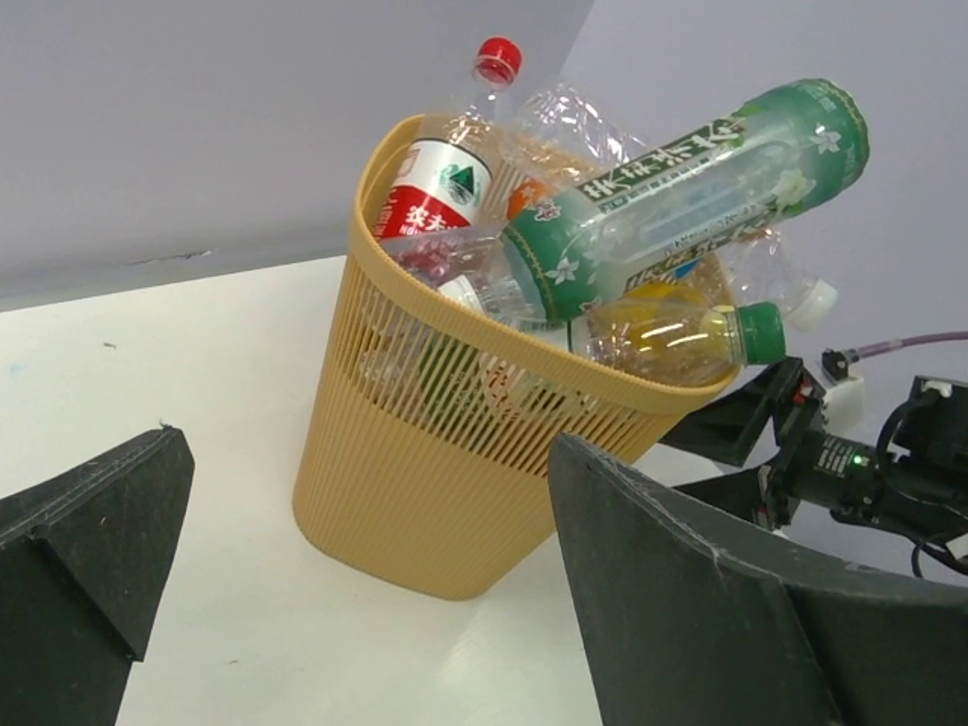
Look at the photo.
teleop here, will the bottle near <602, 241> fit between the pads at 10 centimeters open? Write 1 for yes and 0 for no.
1
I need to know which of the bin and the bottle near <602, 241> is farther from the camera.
bin
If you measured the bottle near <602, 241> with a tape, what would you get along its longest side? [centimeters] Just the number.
20.0
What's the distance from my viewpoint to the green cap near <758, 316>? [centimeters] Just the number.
33.2
